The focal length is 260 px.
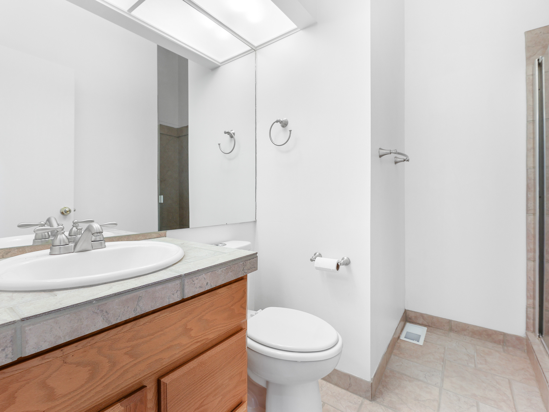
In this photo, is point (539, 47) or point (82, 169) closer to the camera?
point (82, 169)

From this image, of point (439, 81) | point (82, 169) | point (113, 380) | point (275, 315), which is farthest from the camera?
point (439, 81)

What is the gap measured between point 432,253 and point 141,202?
6.88ft

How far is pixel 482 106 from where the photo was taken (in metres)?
1.94

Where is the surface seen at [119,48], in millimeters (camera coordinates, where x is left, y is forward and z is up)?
(686, 1134, 692)

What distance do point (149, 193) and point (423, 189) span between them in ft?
6.50

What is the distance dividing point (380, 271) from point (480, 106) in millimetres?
1455

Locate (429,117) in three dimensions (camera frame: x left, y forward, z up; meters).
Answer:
(-1.20, 2.10, 0.69)

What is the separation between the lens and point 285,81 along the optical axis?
66.3 inches

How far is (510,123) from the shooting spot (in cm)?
187

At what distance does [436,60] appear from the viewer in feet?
6.83

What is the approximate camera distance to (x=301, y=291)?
5.35ft

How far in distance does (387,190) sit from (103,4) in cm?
172

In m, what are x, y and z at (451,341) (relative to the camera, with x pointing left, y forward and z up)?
(-1.25, 1.94, -0.97)

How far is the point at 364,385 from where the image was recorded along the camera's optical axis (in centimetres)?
139

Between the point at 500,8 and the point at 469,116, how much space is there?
720 millimetres

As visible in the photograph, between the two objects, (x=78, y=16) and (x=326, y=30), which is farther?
(x=326, y=30)

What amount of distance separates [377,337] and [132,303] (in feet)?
4.55

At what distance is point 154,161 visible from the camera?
49.2 inches

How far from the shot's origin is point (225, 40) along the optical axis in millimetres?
1680

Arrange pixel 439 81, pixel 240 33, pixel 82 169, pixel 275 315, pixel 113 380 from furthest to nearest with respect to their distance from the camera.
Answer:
pixel 439 81 > pixel 240 33 > pixel 275 315 > pixel 82 169 > pixel 113 380

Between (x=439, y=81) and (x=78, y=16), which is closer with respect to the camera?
(x=78, y=16)

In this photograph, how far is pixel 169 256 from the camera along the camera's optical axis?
0.81 meters
